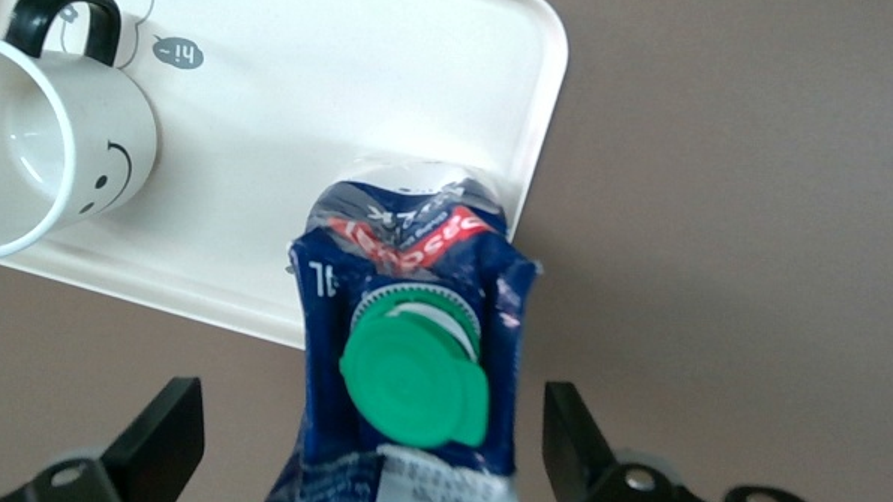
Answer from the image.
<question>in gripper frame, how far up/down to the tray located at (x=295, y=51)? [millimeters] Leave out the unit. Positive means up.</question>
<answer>114</answer>
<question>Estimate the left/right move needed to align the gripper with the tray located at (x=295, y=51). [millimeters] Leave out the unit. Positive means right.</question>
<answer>-53</answer>
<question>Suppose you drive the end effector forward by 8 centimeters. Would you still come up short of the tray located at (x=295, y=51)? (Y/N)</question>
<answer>Y</answer>
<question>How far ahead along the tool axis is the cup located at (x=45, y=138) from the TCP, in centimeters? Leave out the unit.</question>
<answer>14.4</answer>
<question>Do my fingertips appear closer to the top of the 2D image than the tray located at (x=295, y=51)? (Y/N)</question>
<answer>N</answer>
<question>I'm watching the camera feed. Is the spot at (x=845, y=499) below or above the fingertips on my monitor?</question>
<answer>below</answer>
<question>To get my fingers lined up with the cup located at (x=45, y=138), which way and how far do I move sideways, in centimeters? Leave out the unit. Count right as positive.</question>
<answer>-18.0</answer>
